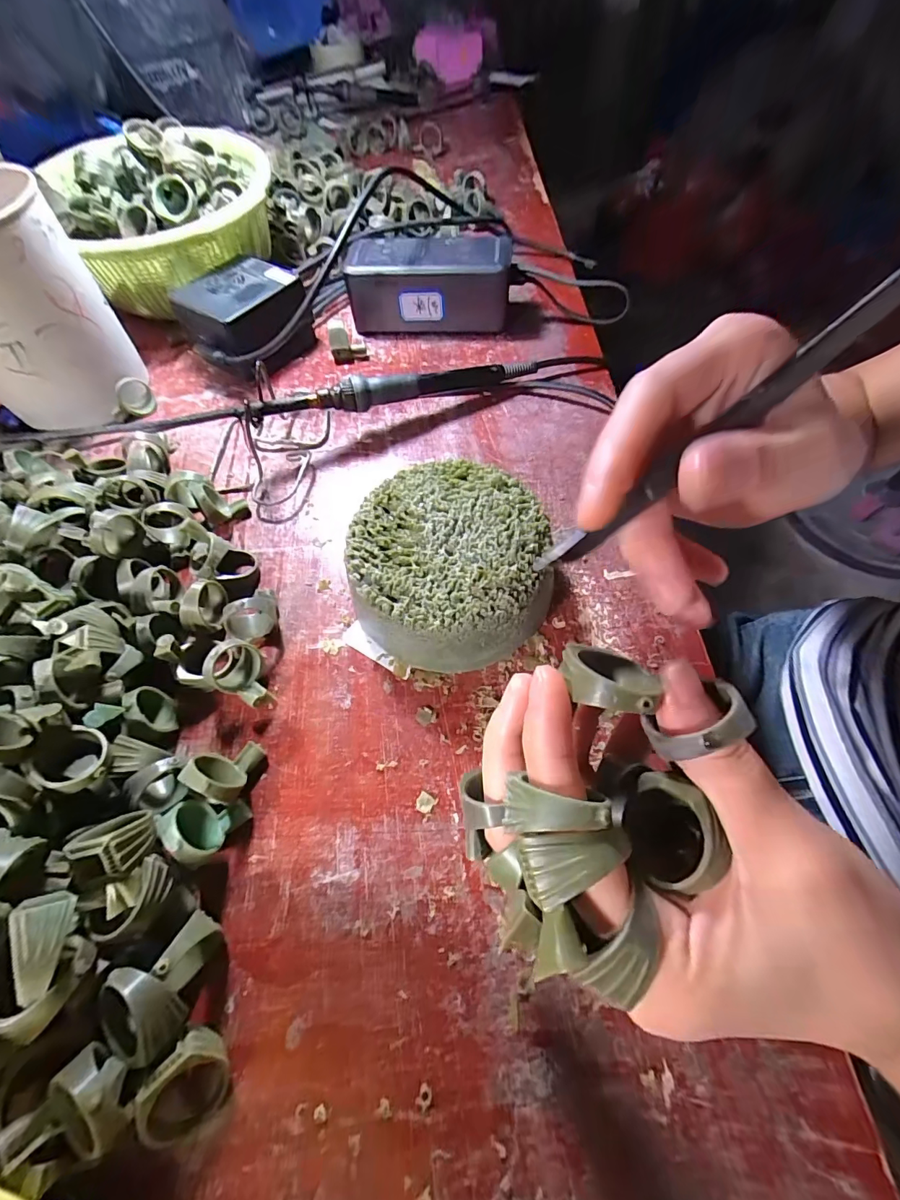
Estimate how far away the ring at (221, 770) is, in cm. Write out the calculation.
Edges: (178, 779), (266, 758)
Actual size: about 3.9 cm
Apparent size = sqrt((266 - 178)^2 + (779 - 758)^2) = 90 px
Focal length: about 440 px
Distance from the camera = focal length * actual size / apparent size = 440 * 3.9 / 90 = 19.1 cm
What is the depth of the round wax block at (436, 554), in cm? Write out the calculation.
Edges: (448, 459), (448, 675)
Actual size: about 11.2 cm
Apparent size = 675 - 459 = 216 px
Distance from the camera = focal length * actual size / apparent size = 440 * 11.2 / 216 = 22.8 cm
